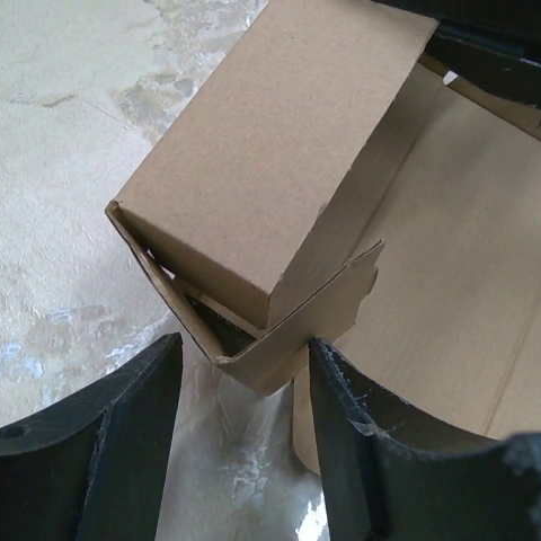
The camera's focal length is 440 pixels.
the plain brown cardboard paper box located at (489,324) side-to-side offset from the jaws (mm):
right: 117
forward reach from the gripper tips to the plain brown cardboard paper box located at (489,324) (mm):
44
